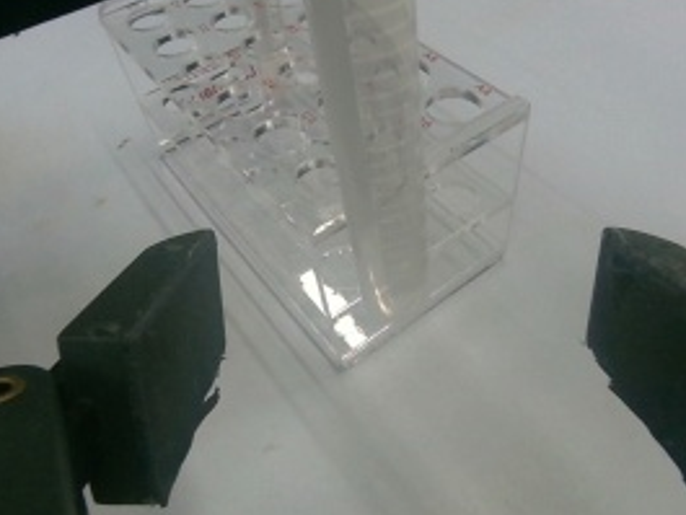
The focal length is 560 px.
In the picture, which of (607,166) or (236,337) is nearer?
(236,337)

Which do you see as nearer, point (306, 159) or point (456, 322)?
point (306, 159)

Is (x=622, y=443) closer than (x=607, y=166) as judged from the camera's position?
Yes

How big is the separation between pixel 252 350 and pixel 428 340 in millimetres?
63

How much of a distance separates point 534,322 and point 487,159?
0.286 ft

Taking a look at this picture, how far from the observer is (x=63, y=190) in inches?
10.51

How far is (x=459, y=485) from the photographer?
16.8 centimetres

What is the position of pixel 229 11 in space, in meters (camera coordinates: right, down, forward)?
(-0.043, -0.094, 0.219)

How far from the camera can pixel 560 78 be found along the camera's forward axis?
0.286 meters

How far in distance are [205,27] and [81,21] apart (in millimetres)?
197

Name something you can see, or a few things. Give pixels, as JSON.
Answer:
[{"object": "clear rack", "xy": [337, 182]}]

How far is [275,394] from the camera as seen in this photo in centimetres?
19.3

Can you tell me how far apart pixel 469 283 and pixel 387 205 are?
7.4 centimetres

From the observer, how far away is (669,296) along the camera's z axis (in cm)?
8.0

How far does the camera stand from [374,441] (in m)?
0.179

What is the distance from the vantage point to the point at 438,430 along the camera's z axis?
0.179 m

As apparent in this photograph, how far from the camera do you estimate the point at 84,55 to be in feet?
1.110

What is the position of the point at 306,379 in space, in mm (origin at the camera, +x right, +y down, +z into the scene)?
(-12, 42, 195)
